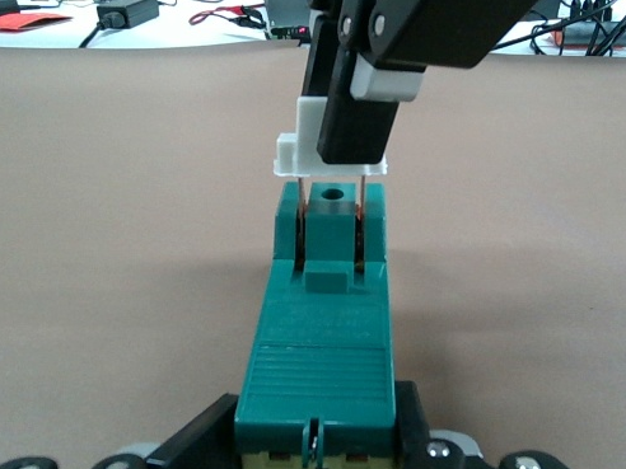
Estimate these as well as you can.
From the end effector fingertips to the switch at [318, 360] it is 0.034 metres.
